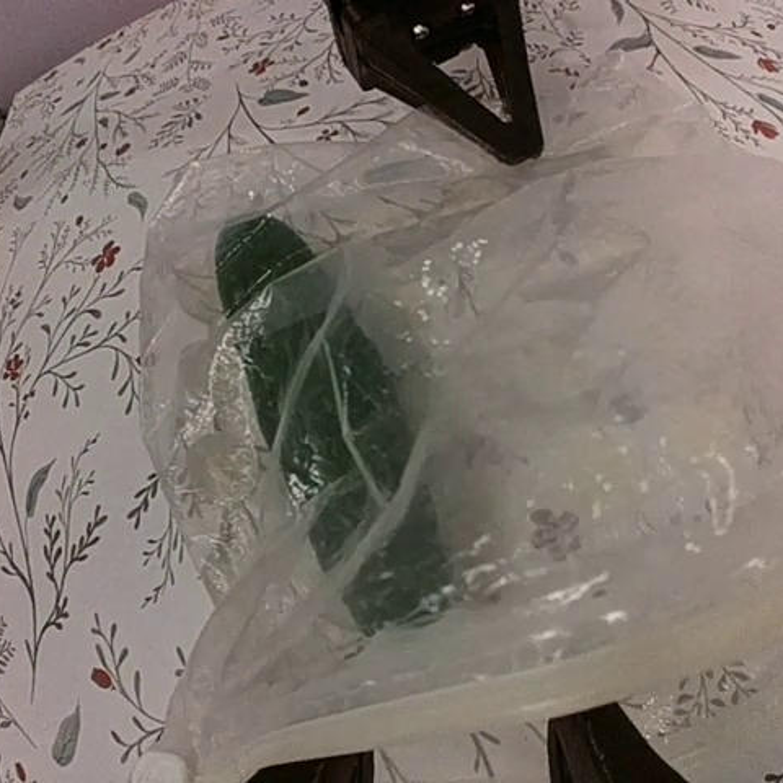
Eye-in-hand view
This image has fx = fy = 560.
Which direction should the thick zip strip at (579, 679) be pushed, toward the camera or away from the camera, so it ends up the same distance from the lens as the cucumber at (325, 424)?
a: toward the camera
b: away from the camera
b
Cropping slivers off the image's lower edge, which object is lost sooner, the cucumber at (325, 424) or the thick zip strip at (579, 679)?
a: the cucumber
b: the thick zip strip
b
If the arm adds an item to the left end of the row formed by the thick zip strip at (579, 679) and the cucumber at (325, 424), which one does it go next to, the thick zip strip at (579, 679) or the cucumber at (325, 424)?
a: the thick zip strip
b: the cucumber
b
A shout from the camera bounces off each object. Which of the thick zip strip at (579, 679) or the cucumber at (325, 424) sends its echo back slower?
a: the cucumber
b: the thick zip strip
a
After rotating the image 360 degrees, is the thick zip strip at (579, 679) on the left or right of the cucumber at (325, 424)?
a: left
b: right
b
